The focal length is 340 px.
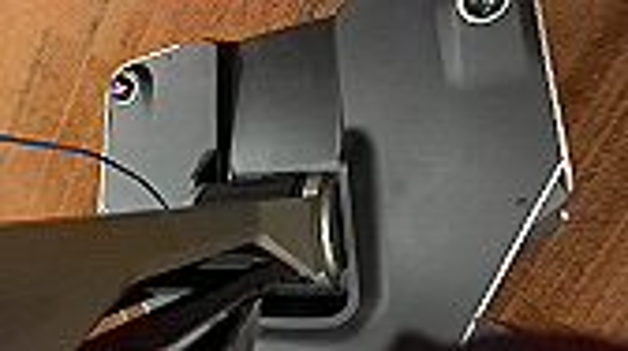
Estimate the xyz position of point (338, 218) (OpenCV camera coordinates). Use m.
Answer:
(0.026, 0.046, 0.357)

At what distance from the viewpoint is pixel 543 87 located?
352 mm

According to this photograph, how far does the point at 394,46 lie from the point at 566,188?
24.1 cm

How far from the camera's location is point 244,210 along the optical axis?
0.728ft

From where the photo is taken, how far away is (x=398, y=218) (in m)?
0.38

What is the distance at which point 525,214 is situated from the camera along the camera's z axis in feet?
1.13

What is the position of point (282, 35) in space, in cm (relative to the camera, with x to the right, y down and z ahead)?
(-4.6, -21.0, 50.4)

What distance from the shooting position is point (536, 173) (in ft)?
1.13

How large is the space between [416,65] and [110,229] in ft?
1.19

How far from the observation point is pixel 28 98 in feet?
3.56

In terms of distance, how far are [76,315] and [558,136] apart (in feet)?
1.35

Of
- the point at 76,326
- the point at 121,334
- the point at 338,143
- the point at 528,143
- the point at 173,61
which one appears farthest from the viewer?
the point at 173,61

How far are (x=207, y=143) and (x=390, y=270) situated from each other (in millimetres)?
308

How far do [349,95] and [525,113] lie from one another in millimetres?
192

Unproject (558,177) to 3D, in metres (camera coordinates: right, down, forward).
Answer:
(0.251, 0.002, 0.344)

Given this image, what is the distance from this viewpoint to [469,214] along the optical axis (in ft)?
1.18

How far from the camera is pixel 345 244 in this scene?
1.195 ft

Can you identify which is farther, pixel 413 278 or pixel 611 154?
pixel 611 154

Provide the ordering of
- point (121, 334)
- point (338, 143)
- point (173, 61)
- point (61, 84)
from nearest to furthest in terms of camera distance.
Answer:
point (121, 334) → point (338, 143) → point (173, 61) → point (61, 84)

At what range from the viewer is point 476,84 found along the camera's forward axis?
0.37 metres

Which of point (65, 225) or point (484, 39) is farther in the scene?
point (484, 39)

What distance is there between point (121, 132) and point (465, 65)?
51.4 cm

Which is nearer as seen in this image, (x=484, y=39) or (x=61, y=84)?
(x=484, y=39)
